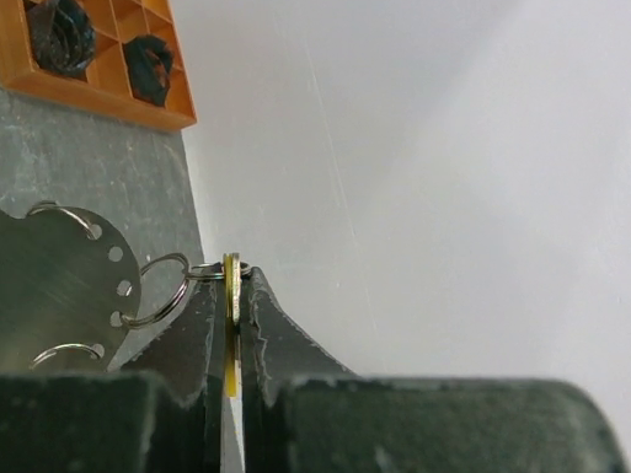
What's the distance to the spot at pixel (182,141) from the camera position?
Measured from the camera, the spot at pixel (182,141) is 86.2 centimeters away.
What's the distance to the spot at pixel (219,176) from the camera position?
Measured from the camera, the spot at pixel (219,176) is 86.8 centimeters away.
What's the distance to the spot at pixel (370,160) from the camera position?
Measured from the camera, the spot at pixel (370,160) is 79.8 centimeters away.
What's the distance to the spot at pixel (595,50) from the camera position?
Measured from the camera, the spot at pixel (595,50) is 72.3 centimeters away.
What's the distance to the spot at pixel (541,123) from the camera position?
Measured from the camera, the spot at pixel (541,123) is 73.7 centimeters away.
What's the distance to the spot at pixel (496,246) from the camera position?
Measured from the camera, the spot at pixel (496,246) is 74.3 centimeters away.
